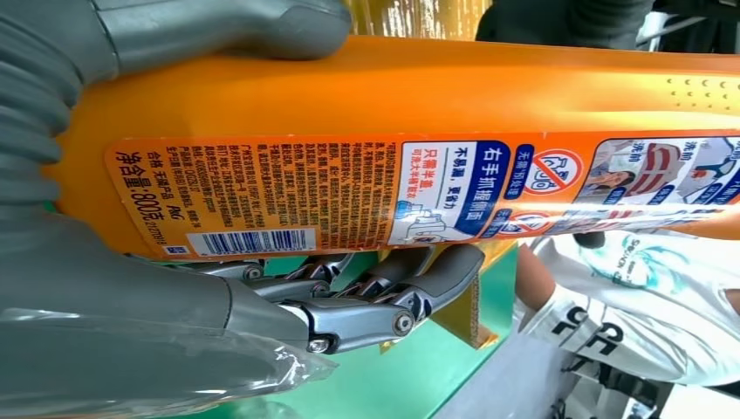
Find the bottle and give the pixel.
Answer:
[419,105]

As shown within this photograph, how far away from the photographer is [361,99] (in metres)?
0.10

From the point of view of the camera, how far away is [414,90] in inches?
4.18
